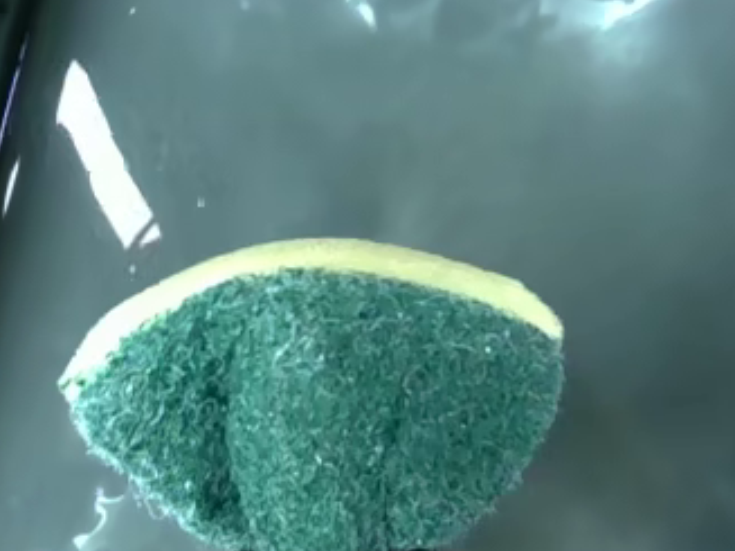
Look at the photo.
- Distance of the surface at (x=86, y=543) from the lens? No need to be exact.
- 15cm.
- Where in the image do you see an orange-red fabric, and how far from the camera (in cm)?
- No orange-red fabric in view.
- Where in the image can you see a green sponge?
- (x=320, y=390)
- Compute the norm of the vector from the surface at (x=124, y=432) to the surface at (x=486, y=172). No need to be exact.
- 9cm.
